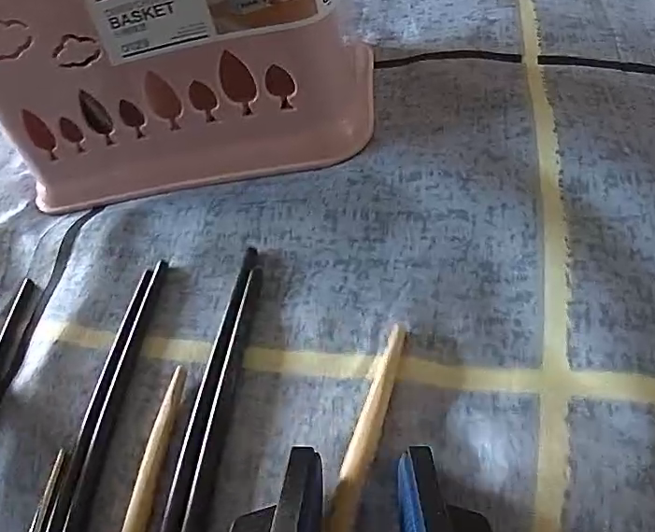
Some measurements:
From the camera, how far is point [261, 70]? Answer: ~18.1 centimeters
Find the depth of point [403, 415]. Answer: ~13.2 centimeters
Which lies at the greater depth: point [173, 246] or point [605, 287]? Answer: Point [173, 246]
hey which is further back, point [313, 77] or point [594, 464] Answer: Point [313, 77]
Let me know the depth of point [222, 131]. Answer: ~20.0 centimeters
